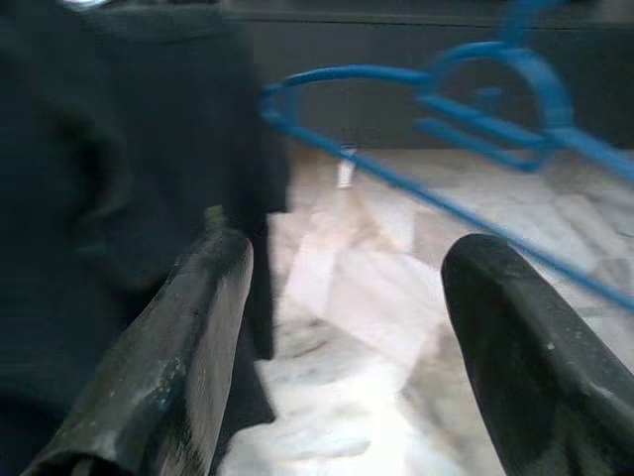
Guess how far the surface at (365, 418) is from the lens. Round it. Tell me briefly.
Answer: Approximately 32 in.
Is the separation between the surface at (327, 340) and the camera under 80 in? Yes or no?
Answer: Yes
Checking: how far is the surface at (469, 273) from my camera right now? Round it. Tell me briefly.
Answer: I'd say 3 in.
How much distance separates the camera from the surface at (563, 351)? Round it. Tell me briefly.
Answer: It's about 2 in away.
